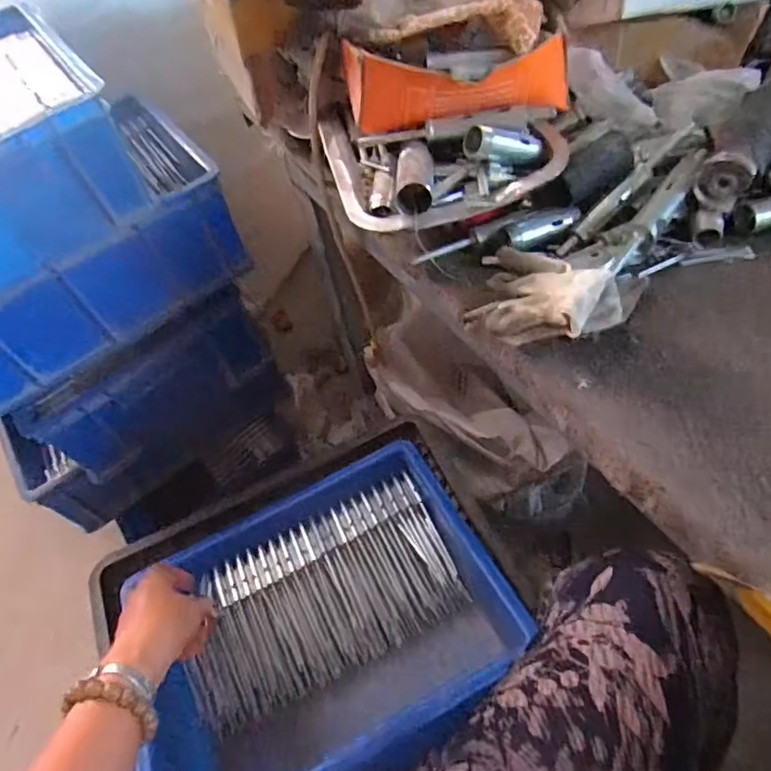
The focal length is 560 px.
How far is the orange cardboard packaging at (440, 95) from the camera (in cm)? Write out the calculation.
Edge pixels: (345, 86), (567, 80)
Actual size ~ 18.3 cm
Size in pixels = sqrt((567 - 345)**2 + (86 - 80)**2) = 222 px
Distance = focal length * actual size / size in pixels = 560 * 18.3 / 222 = 46.2 cm
